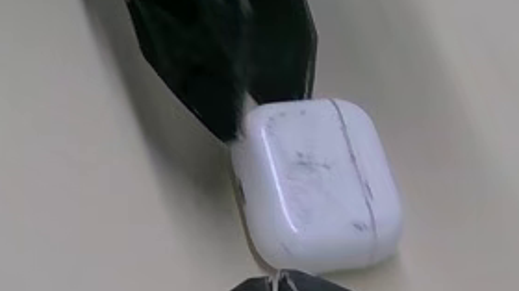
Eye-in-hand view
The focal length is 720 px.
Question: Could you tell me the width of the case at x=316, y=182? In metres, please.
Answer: Best guess: 0.045 m.

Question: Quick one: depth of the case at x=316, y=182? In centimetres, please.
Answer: Approximately 20.1 cm.

